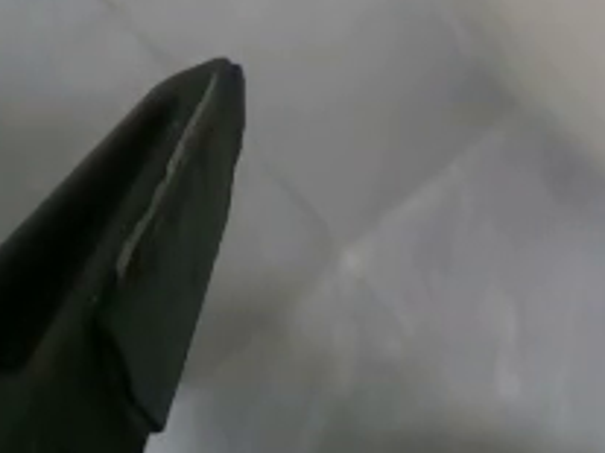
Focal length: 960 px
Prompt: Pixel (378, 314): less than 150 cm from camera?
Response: yes

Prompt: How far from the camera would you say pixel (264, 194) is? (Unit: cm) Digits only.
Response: 87.8

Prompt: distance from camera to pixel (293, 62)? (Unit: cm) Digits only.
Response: 79.4

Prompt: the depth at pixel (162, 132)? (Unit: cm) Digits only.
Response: 11.3

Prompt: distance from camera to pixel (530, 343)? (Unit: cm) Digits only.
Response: 84.1

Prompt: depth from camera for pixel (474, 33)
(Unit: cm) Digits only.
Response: 79.7

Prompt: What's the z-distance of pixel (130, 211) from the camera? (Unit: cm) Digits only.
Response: 10.2

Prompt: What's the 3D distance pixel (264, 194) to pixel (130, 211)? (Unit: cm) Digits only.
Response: 77.7

